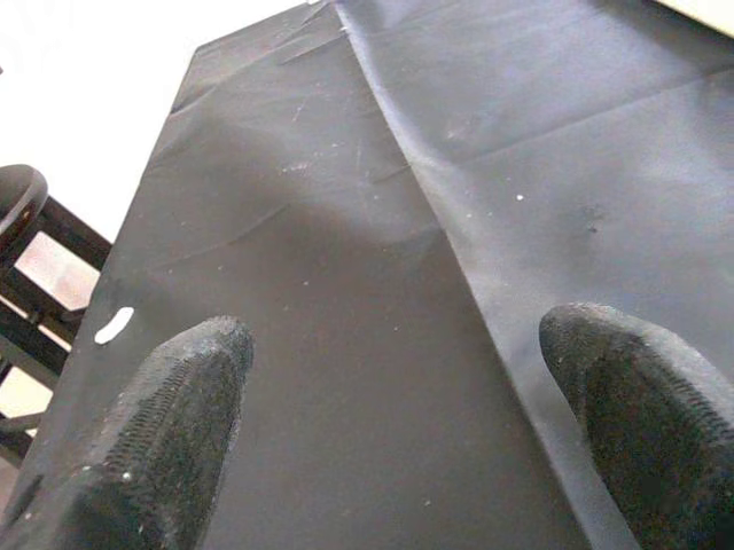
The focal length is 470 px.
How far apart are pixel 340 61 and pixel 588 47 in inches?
9.48

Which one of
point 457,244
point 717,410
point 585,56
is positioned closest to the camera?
point 717,410

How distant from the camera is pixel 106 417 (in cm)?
6.3

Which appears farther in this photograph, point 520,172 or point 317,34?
point 317,34

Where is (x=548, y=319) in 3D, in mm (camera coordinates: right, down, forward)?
(39, 9, 100)

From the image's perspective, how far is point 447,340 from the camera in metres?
0.209

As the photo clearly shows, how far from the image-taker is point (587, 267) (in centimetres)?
20.5

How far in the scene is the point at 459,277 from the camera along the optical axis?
231mm

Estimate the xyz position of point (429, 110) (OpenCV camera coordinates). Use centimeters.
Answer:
(4.5, -12.6, 35.3)

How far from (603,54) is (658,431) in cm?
32.2

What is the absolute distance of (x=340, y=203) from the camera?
0.305 metres

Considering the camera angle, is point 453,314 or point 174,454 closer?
point 174,454

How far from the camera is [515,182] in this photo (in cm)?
26.4

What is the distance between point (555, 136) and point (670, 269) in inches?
4.63

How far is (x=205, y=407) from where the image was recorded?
7.4 centimetres

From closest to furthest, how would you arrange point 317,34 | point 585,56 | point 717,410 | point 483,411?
point 717,410 → point 483,411 → point 585,56 → point 317,34

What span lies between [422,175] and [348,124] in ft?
0.375

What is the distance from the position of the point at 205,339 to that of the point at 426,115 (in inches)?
12.09

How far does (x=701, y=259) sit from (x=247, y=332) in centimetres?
18.3

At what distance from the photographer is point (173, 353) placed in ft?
0.249

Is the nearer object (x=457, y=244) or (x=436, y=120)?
(x=457, y=244)

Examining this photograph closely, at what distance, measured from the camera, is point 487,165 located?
28.3 centimetres

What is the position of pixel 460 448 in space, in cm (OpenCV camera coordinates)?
(3.4, 6.5, 17.4)
